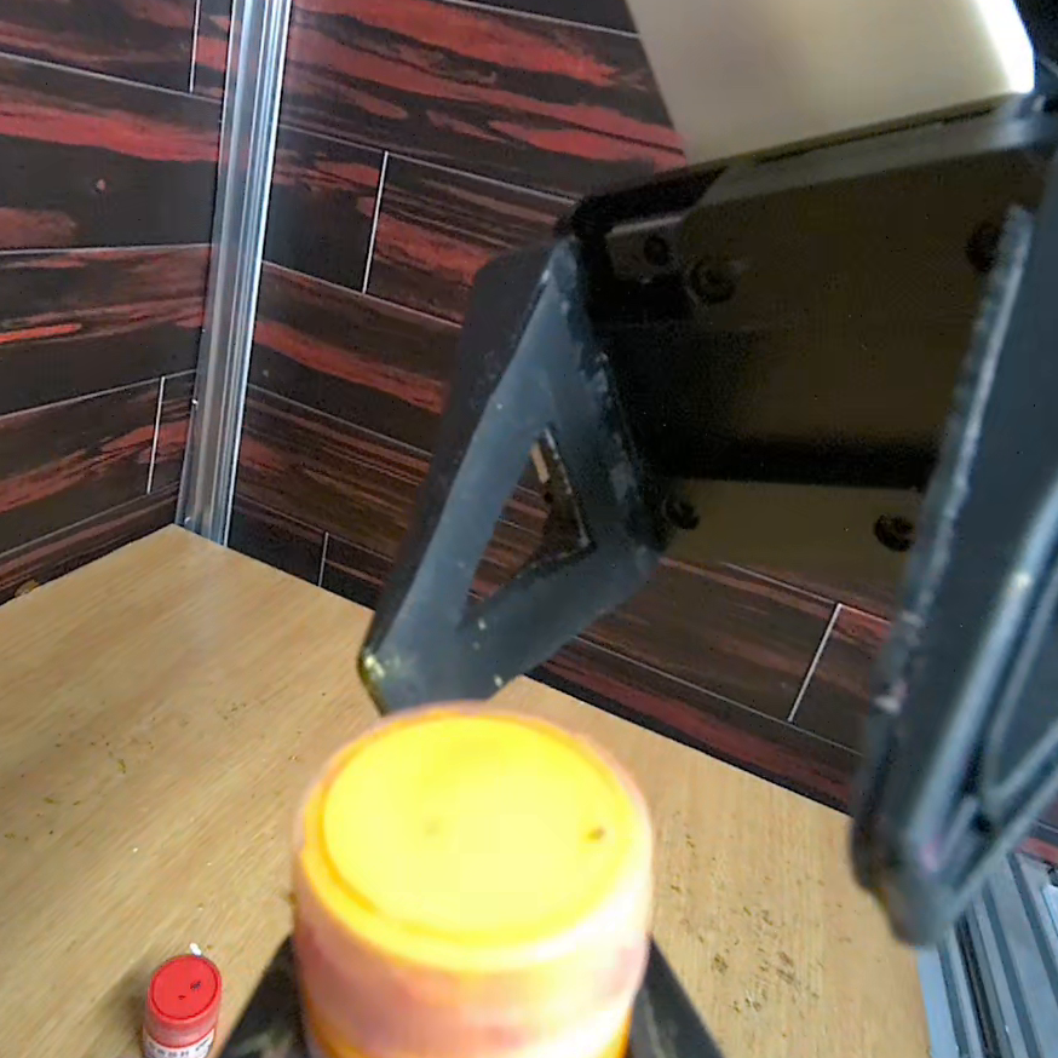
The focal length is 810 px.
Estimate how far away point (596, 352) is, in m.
0.151
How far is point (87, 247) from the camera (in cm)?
59.9
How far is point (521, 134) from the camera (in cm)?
63.0
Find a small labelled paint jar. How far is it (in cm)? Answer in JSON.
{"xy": [473, 885], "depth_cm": 6.5}
